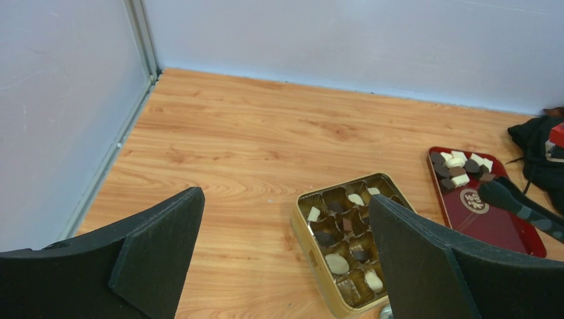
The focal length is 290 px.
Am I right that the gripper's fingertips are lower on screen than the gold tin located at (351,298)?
no
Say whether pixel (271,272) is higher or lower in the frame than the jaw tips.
lower
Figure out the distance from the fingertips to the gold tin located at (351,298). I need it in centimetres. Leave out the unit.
30.6
